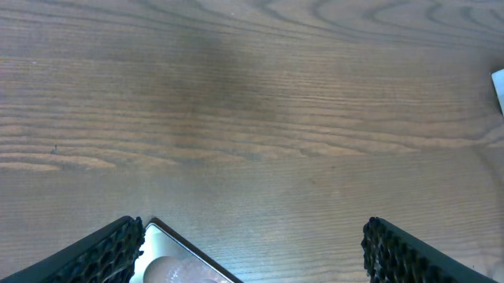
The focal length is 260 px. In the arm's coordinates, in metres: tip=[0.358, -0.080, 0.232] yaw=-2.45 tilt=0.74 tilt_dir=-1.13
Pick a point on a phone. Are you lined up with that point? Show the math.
Phone: pixel (172, 262)
Spot straight below the gripper: (209, 215)
Error right in the picture ~ -0.041 m
Error up in the picture ~ -0.054 m
Picture right, in the arm's axes = (cos(yaw), sin(yaw)) = (cos(-2.45), sin(-2.45)) = (-0.770, -0.638)
Picture up, in the arm's axes = (-sin(yaw), cos(yaw)) = (0.638, -0.770)
Move = error right * picture right + error up * picture up = -0.041 * (-0.770, -0.638) + (-0.054) * (0.638, -0.770) = (-0.003, 0.068) m
Goal = tip + move = (0.358, -0.080) + (-0.003, 0.068) = (0.355, -0.012) m
Distance to move = sqrt((-0.003)**2 + 0.068**2) = 0.068 m
Lined up (within 0.02 m)? 0.068 >= 0.02, so no
